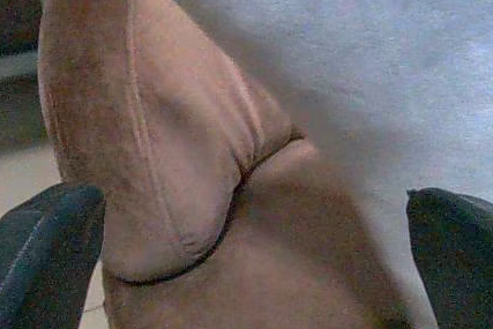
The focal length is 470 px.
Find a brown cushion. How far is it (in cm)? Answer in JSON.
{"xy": [155, 118], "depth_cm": 38.4}
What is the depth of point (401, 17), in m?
0.160
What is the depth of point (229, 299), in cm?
45.2
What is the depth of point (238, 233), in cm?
51.5
